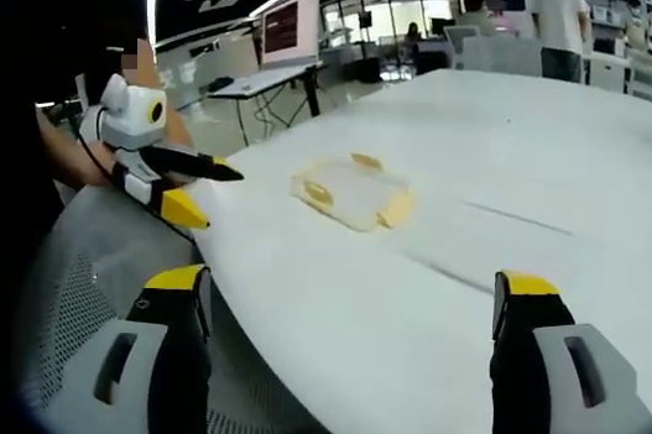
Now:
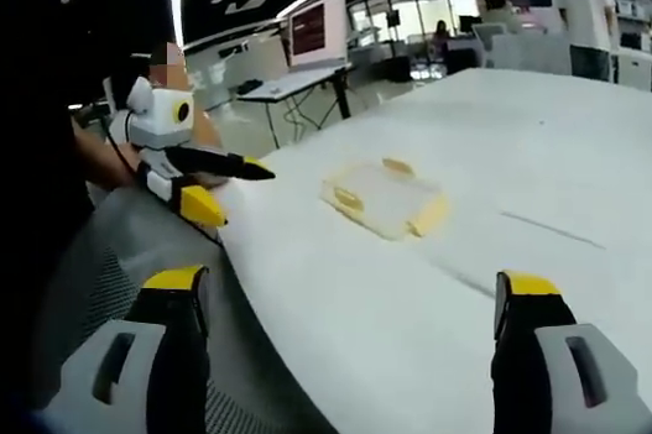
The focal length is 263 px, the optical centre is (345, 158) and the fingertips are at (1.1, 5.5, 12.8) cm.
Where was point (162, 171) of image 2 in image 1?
[140, 173]
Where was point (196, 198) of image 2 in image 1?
[177, 201]
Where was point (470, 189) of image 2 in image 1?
[439, 183]
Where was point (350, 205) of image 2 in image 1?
[320, 200]
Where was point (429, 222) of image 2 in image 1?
[398, 214]
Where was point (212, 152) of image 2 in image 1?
[183, 152]
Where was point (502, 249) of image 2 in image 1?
[473, 239]
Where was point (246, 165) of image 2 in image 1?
[216, 165]
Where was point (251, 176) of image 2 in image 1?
[221, 177]
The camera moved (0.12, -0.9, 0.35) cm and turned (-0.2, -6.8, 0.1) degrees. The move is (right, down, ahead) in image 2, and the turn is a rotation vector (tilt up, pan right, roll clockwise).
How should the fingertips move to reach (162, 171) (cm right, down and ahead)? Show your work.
In image 1: (140, 173)
Lens distortion: too large to triangulate
Depth by eye ≈ 21.1 cm
Right of the camera ≈ -17.8 cm
Down from the camera ≈ 1.2 cm
From the fingertips = (right, down, depth) - fingertips = (-17.8, 1.2, 21.1) - (1.1, 5.5, 12.8) = (-18.9, -4.3, 8.3) cm
Would closing now pinch that exact spot? no
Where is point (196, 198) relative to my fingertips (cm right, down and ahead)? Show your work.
In image 1: (177, 201)
Lens distortion: too large to triangulate
Depth by eye ≈ 20.2 cm
Right of the camera ≈ -13.1 cm
Down from the camera ≈ 3.5 cm
From the fingertips = (right, down, depth) - fingertips = (-13.1, 3.5, 20.2) - (1.1, 5.5, 12.8) = (-14.2, -2.0, 7.4) cm
Would closing now pinch that exact spot? no
